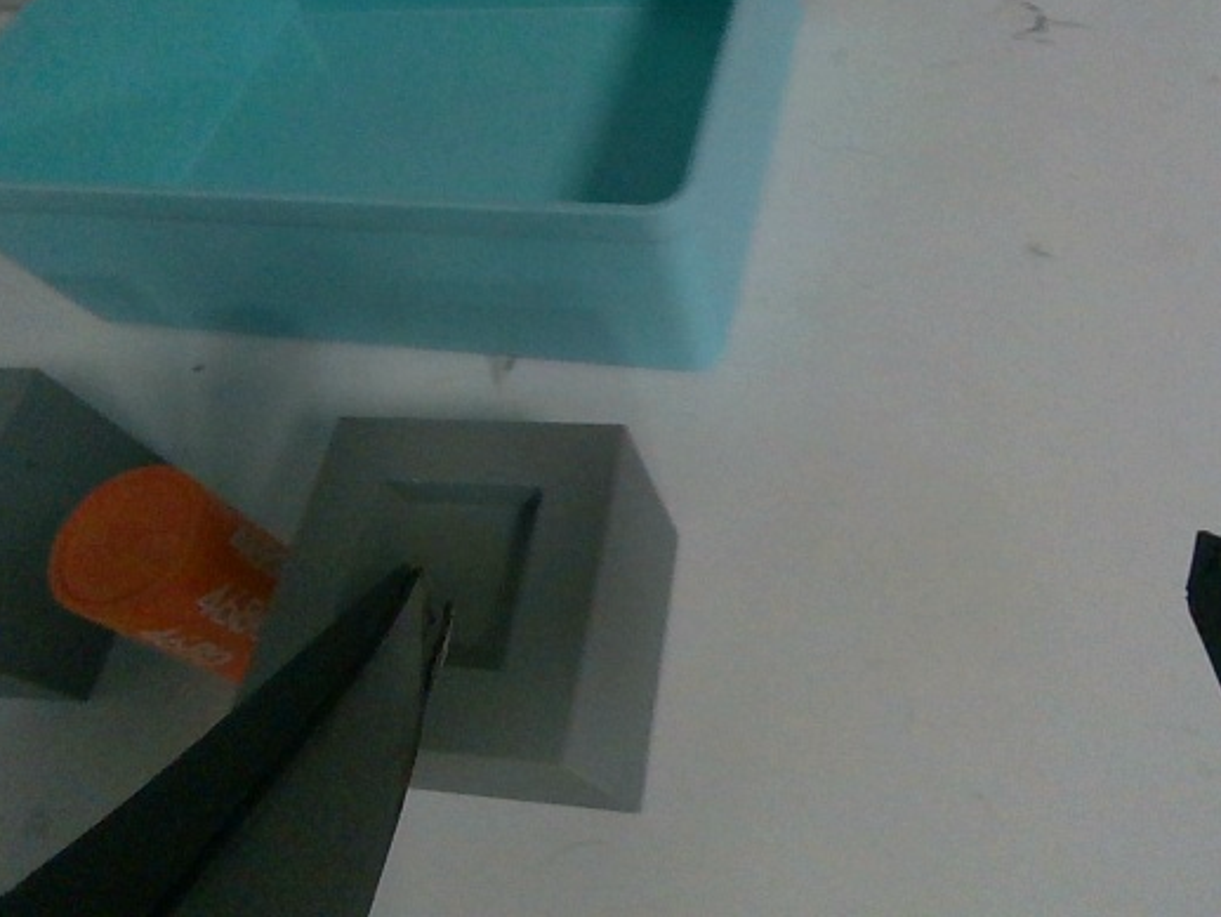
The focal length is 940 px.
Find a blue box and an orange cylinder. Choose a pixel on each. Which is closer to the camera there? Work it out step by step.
Blue box: pixel (430, 81), depth ≈ 48.6 cm
Orange cylinder: pixel (159, 562), depth ≈ 25.9 cm
Depths: 25.9 < 48.6
Answer: orange cylinder
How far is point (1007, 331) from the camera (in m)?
0.358
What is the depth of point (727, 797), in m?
0.283
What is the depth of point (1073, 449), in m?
0.328
